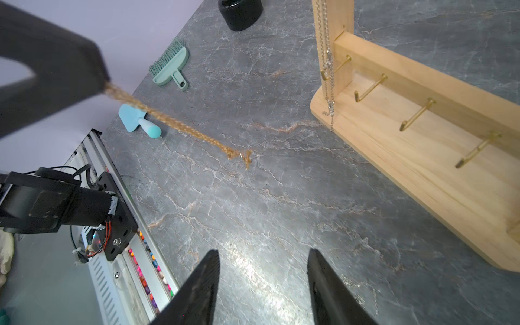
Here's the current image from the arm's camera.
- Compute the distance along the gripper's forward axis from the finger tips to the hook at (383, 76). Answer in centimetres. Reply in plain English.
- The hook at (383, 76) lies ahead of the gripper tips, along the gripper axis, by 10.9 centimetres.
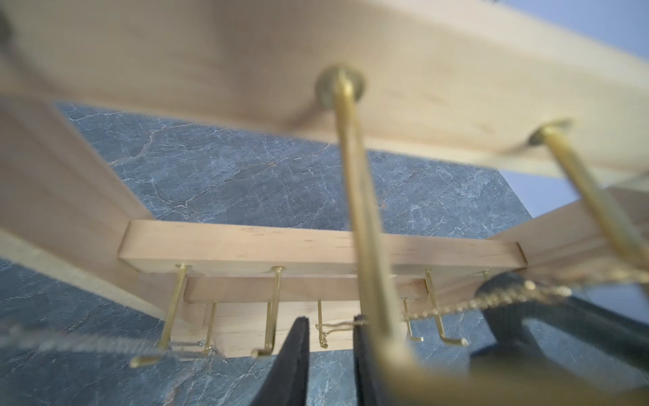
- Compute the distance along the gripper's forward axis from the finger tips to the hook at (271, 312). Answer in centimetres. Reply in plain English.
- The hook at (271, 312) lies ahead of the gripper tips, along the gripper axis, by 1.2 centimetres.
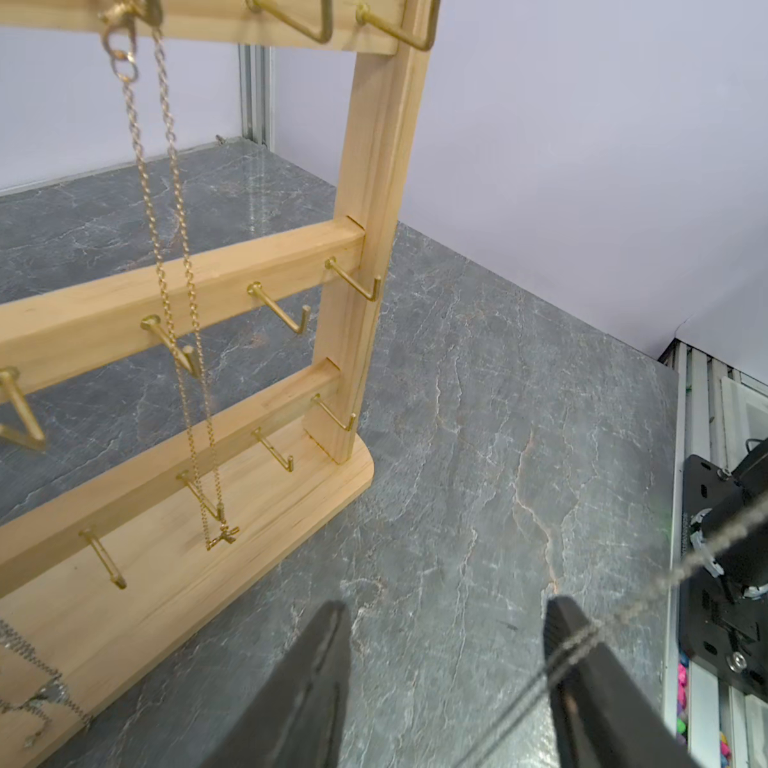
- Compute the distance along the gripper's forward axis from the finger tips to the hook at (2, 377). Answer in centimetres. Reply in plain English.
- The hook at (2, 377) lies ahead of the gripper tips, along the gripper axis, by 5.0 centimetres.
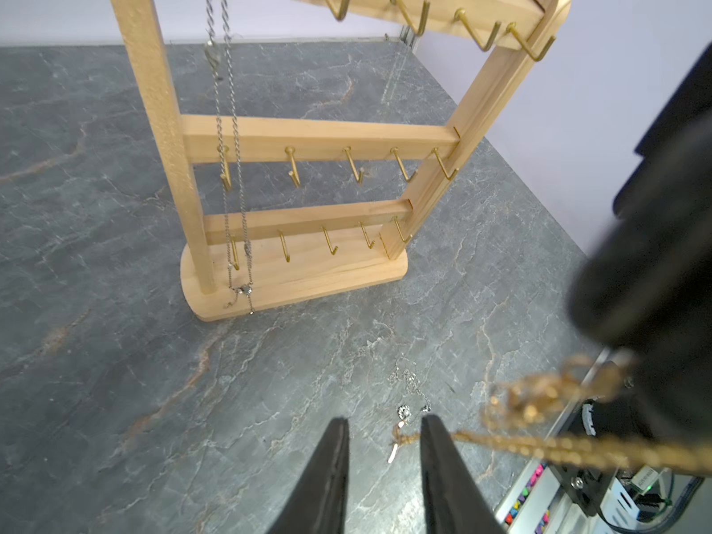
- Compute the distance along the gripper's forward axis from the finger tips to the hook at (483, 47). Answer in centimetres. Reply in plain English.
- The hook at (483, 47) lies ahead of the gripper tips, along the gripper axis, by 12.6 centimetres.
